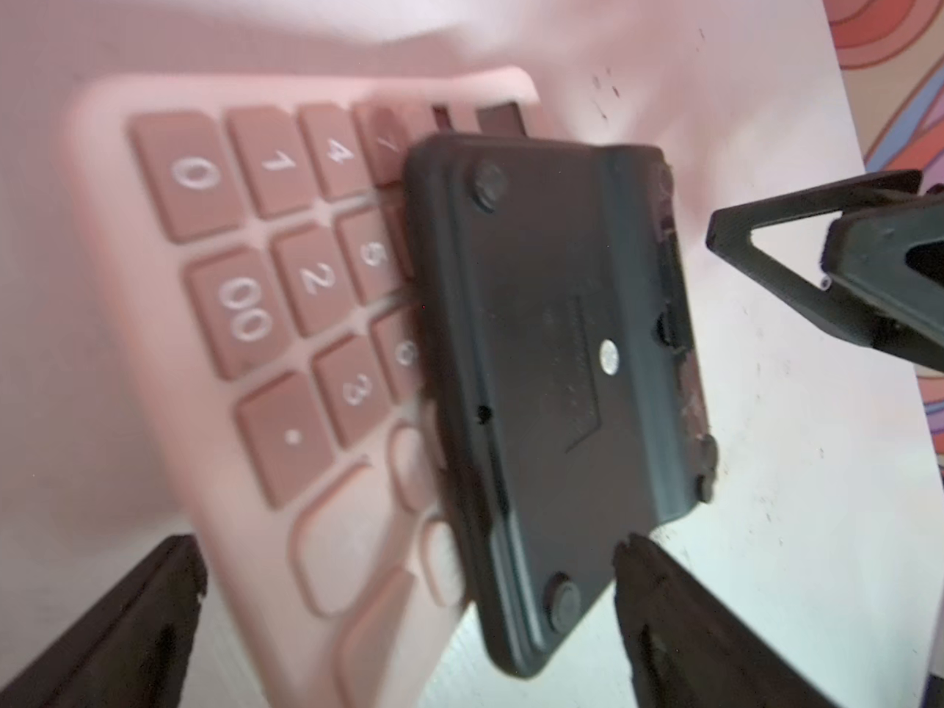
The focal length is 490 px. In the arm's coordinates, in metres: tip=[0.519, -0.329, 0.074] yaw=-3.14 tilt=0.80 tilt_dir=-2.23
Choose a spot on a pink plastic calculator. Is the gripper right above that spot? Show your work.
Pink plastic calculator: pixel (247, 312)
Where the gripper would land: (400, 564)
Error right in the image ≈ -0.031 m
Error up in the image ≈ 0.045 m
Image right, in the arm's axes = (cos(yaw), sin(yaw)) = (cos(-3.14), sin(-3.14)) = (-1.000, -0.002)
Image up, in the arm's axes = (-sin(yaw), cos(yaw)) = (0.002, -1.000)
Move = error right × image right + error up × image up = -0.031 × (-1.000, -0.002) + 0.045 × (0.002, -1.000) = (0.031, -0.045) m
New position = tip + move = (0.519, -0.329) + (0.031, -0.045) = (0.550, -0.374) m
Distance to move = √(0.031² + (-0.045)²) = 0.055 m
Lined up (within 0.02 m)? 0.055 ≥ 0.02, so no
